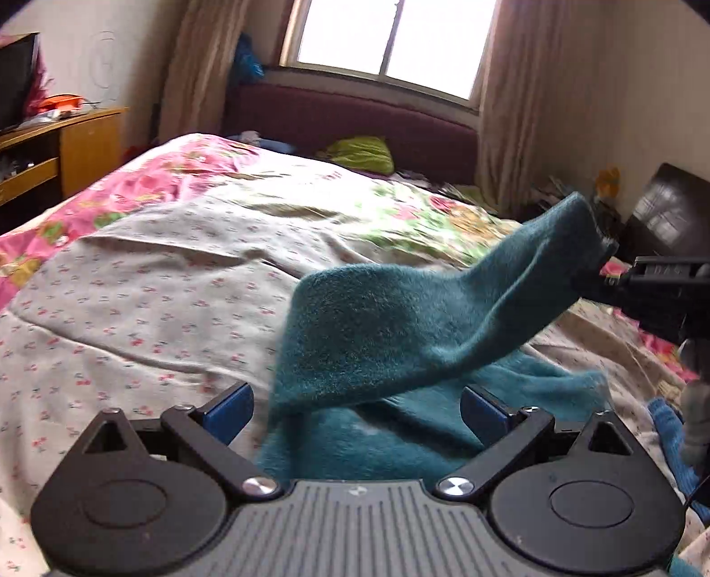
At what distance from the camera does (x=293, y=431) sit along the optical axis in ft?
0.789

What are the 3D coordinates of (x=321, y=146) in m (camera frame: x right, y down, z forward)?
(-0.214, -0.902, 1.991)

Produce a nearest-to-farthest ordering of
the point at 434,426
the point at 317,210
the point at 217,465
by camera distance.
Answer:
the point at 217,465
the point at 434,426
the point at 317,210

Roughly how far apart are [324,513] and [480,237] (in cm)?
87.1

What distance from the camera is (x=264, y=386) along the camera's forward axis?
0.942 feet

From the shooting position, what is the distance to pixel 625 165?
131.8 cm

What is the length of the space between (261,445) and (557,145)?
2.351m

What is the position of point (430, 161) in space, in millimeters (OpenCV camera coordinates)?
(477, -819, 2002)

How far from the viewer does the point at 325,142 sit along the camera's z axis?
1.981m

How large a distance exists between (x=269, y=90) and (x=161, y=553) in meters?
2.342

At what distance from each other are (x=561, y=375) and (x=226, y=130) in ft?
7.516

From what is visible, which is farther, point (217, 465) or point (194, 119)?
point (194, 119)

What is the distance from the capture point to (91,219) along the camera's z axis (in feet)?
1.556

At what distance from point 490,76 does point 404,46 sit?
663 mm

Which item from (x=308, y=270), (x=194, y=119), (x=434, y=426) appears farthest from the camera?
(x=194, y=119)

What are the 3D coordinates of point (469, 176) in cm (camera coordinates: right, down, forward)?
(74.1, -74.0, 201.9)

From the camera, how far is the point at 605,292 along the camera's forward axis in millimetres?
195

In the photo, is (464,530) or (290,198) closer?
(464,530)

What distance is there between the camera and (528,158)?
1.755 meters

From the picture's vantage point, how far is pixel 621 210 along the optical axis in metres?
1.297

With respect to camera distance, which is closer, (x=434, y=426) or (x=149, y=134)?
(x=434, y=426)

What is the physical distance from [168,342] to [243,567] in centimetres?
32.2

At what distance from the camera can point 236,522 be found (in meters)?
0.046
